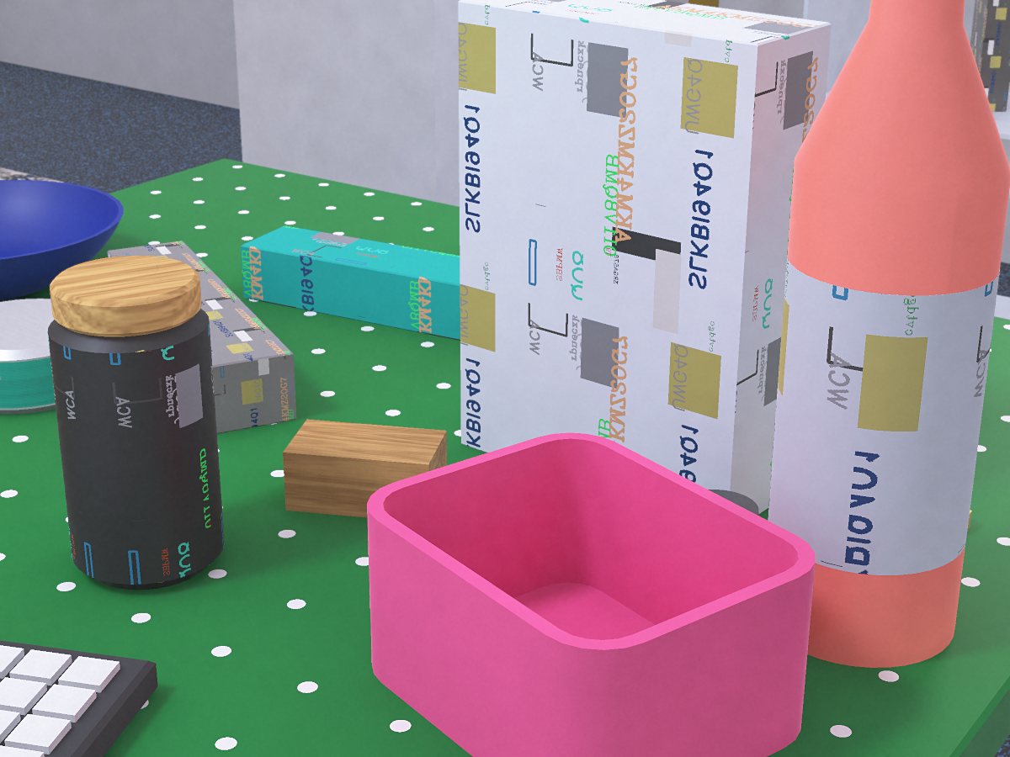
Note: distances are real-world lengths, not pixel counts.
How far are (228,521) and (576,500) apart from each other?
0.168 m

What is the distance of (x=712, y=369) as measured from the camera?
2.312 feet

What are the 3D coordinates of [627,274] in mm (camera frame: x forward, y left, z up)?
(718, -53, 45)

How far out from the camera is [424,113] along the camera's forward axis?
2414 mm

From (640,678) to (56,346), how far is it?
272 mm

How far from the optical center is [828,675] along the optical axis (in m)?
0.625

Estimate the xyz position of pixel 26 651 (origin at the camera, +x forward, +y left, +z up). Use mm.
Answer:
(613, 177, -101)

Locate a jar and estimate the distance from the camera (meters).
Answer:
(136, 420), 0.648 meters

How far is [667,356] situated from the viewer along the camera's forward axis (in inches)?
28.26

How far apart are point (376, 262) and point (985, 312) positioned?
1.489 feet

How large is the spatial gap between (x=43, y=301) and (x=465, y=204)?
271mm

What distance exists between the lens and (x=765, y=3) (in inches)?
143.13

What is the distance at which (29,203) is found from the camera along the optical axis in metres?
1.096

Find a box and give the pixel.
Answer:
(630,224)

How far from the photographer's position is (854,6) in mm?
2289

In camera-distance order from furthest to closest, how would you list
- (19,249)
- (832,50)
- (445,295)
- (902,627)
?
(832,50)
(19,249)
(445,295)
(902,627)

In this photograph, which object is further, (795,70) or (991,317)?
(795,70)

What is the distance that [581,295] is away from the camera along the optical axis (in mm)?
738
